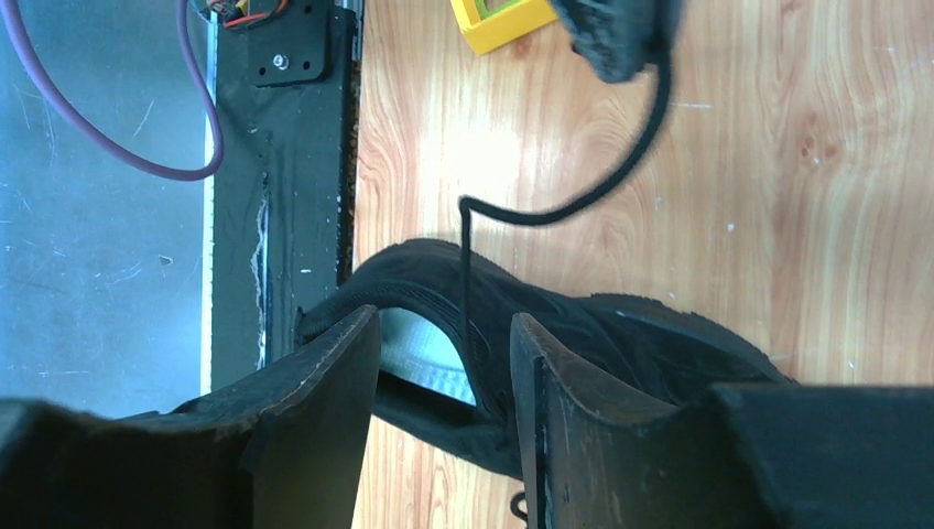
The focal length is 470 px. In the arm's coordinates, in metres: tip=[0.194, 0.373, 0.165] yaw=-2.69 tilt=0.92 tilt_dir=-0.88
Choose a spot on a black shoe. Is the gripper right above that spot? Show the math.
Black shoe: at (660, 347)
Spot straight below the gripper: (499, 301)
Gap right in the image: about 0.071 m
Gap up in the image: about -0.022 m
Image right, in the arm's axes = (cos(yaw), sin(yaw)) = (cos(-2.69), sin(-2.69)) = (-0.900, -0.436)
Image up, in the arm's axes = (-sin(yaw), cos(yaw)) = (0.436, -0.900)
Move = gap right * image right + gap up * image up = 0.071 * (-0.900, -0.436) + (-0.022) * (0.436, -0.900) = (-0.073, -0.011) m
New position = tip + move = (0.194, 0.373) + (-0.073, -0.011) = (0.121, 0.362) m
Length of the move = sqrt((-0.073)^2 + (-0.011)^2) = 0.074 m
Lined up (within 0.02 m)? 0.074 >= 0.02, so no
